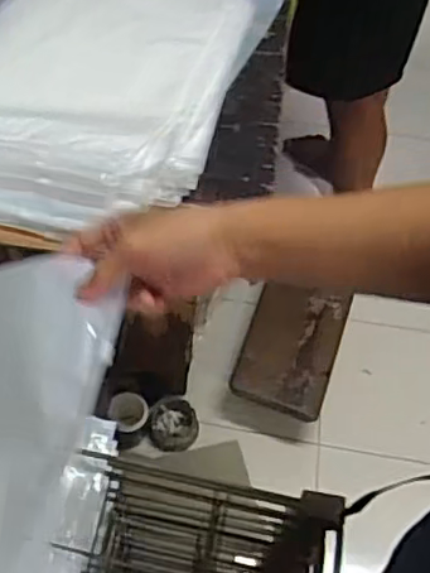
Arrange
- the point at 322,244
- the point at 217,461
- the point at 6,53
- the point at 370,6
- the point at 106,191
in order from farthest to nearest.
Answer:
the point at 217,461 > the point at 370,6 > the point at 6,53 > the point at 106,191 > the point at 322,244

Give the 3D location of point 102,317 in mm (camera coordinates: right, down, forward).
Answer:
(-79, 22, 509)

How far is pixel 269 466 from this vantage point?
1.421 m

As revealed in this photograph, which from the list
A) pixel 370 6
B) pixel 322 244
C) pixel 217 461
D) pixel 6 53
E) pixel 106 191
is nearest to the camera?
pixel 322 244

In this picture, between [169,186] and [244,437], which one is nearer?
[169,186]

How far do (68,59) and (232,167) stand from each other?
0.855 ft

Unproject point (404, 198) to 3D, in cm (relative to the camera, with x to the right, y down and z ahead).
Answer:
(12.6, -6.0, 50.3)

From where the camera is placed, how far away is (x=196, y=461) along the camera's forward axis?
4.587ft

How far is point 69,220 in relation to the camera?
2.553 feet

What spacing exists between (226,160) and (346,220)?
14.54 inches

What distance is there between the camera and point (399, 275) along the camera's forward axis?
0.511 metres

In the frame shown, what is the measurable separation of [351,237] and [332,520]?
32.8 cm

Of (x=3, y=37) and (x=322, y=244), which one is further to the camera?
(x=3, y=37)

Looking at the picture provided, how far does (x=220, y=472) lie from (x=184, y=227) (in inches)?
38.35

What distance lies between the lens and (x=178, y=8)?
980 millimetres

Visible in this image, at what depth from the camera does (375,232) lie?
0.500 metres

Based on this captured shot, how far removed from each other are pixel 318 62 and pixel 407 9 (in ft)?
0.554

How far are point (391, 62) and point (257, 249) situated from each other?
98.2 cm

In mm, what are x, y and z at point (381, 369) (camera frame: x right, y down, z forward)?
(331, 163, 1534)

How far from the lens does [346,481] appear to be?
4.619ft

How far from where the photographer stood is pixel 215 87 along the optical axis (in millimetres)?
922

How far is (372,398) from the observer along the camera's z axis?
152.0 cm

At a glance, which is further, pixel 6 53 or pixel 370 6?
pixel 370 6
